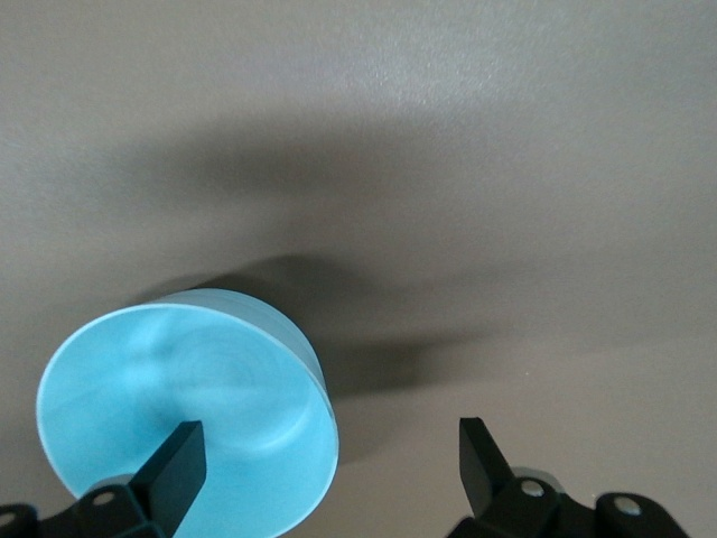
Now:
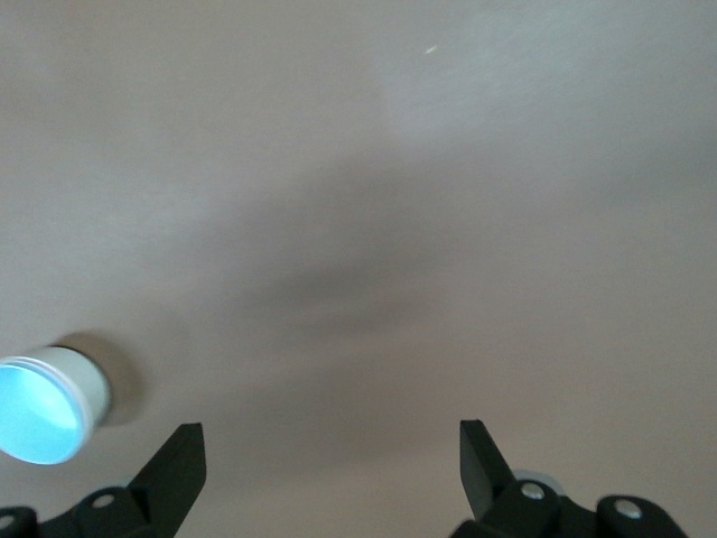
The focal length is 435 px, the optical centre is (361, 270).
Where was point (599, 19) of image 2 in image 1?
[124, 103]
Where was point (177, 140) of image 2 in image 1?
out of view
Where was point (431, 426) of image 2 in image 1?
out of view
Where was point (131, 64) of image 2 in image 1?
out of view
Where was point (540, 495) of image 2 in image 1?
on the gripper
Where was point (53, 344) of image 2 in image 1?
out of view
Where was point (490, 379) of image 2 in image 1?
out of view
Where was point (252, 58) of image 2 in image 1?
out of view
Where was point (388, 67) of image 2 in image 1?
out of view
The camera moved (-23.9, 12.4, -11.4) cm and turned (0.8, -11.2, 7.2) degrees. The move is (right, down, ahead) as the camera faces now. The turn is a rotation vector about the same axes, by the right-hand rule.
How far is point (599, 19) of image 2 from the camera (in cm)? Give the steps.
In image 1: (124, 103)
Lens distortion: small
Corrected for the turn = (124, 103) rotated by (-0.8, 11.2, -7.2) degrees = (209, 147)
Parallax in x = 209 − 599 = -390 px
Pixels from centre = 209 − 361 = -152 px
Depth = (focal length × move right − pixels from centre × move ahead) ÷ parallax = (435 × (-23.9) − (-152) × (-11.4)) ÷ (-390) = (-10396.5 − 1732.8) ÷ (-390) = -12129.3 ÷ (-390) = 31.1 cm
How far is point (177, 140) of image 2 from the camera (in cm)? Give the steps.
In image 1: out of view, so can't triangulate
Estimated depth ≈ 38.8 cm
